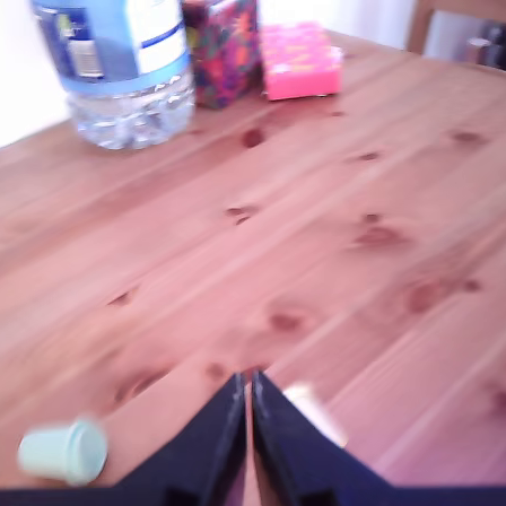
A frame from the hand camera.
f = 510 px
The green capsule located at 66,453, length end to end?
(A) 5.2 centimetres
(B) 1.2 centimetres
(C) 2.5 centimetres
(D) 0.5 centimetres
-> (A) 5.2 centimetres
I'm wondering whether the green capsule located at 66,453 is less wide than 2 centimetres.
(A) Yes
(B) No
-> (B) No
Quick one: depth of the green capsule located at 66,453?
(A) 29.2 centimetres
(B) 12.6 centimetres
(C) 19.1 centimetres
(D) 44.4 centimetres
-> (A) 29.2 centimetres
